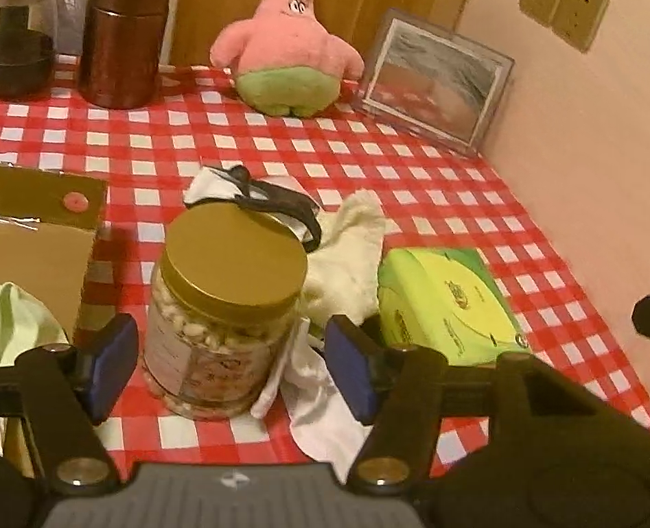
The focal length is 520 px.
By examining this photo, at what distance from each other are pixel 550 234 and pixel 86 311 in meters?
0.617

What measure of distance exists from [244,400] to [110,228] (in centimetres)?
22.7

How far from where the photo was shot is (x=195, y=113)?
0.657 meters

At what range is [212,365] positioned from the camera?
1.047 ft

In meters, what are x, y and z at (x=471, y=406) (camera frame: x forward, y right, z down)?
(0.095, 0.029, 0.028)

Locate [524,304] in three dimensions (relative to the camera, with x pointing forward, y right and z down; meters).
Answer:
(0.577, 0.237, 0.052)

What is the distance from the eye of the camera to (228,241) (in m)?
0.318

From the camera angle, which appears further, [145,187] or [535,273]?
[535,273]

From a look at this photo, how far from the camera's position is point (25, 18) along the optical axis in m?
0.499

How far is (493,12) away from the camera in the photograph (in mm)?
771

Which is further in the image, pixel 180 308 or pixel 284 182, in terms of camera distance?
pixel 284 182

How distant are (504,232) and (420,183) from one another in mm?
137

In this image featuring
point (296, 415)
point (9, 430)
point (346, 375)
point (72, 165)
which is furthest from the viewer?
point (72, 165)

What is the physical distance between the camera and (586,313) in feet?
1.970

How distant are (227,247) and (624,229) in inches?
20.58

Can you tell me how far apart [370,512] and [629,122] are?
667mm

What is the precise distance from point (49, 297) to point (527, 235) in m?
0.601

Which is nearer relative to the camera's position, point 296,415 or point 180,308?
point 180,308

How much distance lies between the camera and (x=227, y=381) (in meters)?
0.336

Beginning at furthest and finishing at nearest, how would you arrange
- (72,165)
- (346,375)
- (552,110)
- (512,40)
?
1. (512,40)
2. (552,110)
3. (72,165)
4. (346,375)

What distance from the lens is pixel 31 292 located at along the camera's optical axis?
1.251ft

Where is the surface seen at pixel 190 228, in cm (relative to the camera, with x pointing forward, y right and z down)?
(31.6, -8.5, -2.2)

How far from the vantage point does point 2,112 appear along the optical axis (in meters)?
0.531
